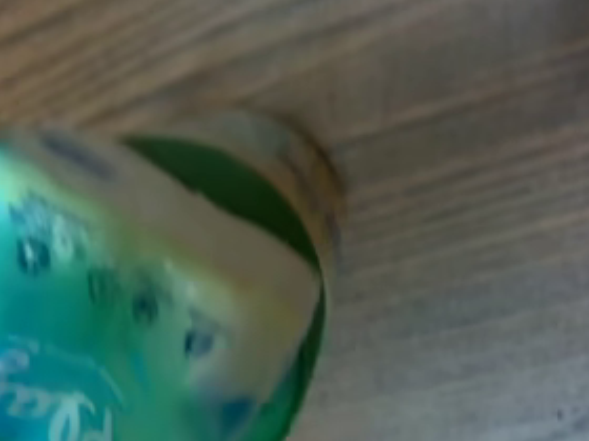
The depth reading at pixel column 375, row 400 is 8.1 inches.
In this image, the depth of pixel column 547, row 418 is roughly 7.9 inches.
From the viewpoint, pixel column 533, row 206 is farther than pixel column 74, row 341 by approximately 4.0 inches.
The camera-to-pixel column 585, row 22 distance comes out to 6.9 inches.
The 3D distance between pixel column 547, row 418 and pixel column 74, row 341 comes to 6.1 inches.
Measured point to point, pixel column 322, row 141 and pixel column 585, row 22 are 2.5 inches apart.
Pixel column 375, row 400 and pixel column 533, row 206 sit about 2.7 inches from each other.
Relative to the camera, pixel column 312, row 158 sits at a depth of 7.2 inches.
